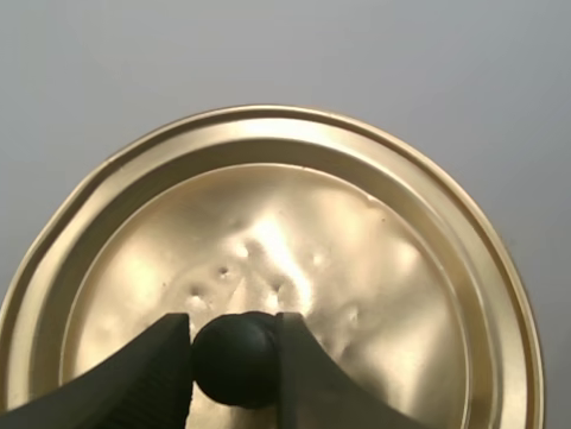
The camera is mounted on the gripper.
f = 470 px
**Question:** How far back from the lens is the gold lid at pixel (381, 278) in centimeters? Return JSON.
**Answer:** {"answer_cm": 14.8}

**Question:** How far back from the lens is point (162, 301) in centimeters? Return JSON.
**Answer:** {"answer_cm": 15.3}

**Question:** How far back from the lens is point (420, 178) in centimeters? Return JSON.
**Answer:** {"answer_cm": 14.4}

